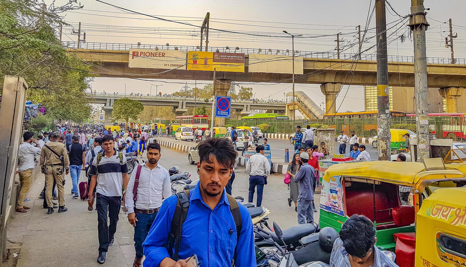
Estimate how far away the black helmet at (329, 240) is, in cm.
300.8
